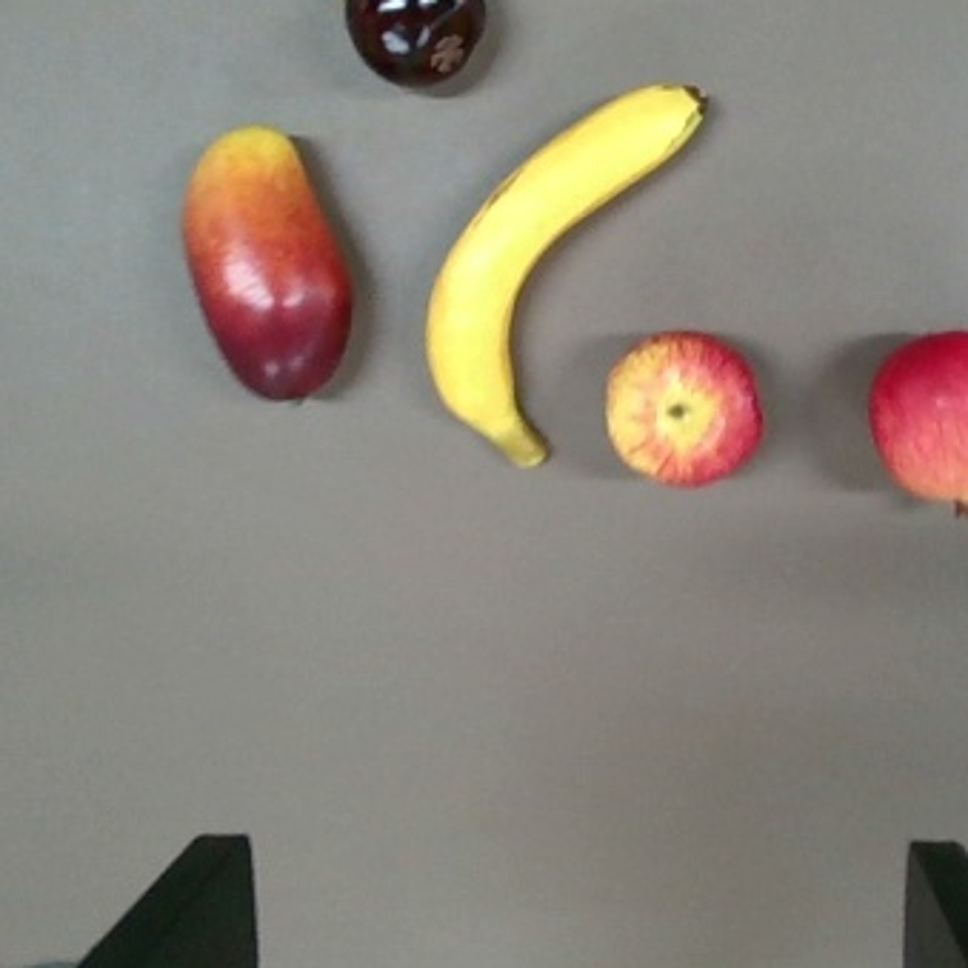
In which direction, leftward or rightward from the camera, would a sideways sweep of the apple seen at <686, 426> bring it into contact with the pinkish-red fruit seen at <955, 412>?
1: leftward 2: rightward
2
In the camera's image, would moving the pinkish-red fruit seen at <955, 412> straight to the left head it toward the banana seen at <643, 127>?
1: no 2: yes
2
